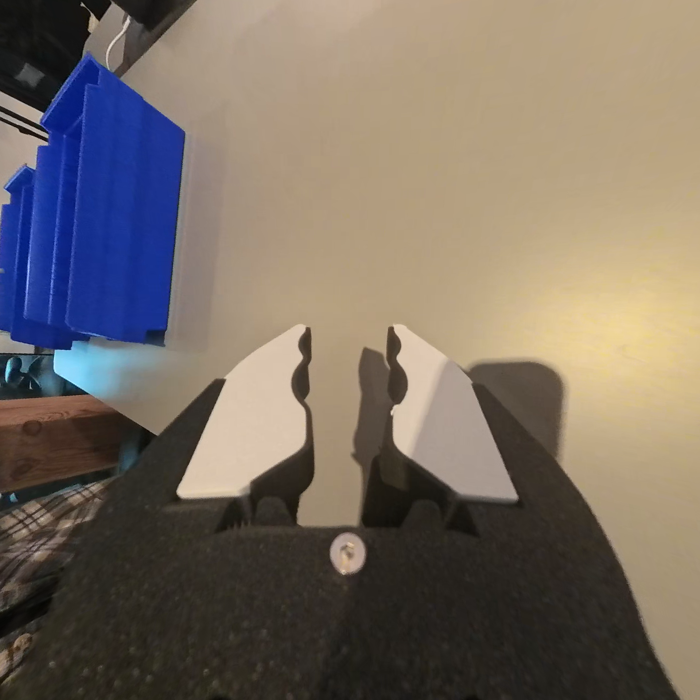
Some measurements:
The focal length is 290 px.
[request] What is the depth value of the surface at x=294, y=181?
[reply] 26.9 cm
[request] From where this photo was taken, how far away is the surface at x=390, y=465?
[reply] 7.2 cm
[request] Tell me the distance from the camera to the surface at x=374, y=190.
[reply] 22.1 cm
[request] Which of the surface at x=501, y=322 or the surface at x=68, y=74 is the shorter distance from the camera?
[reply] The surface at x=501, y=322
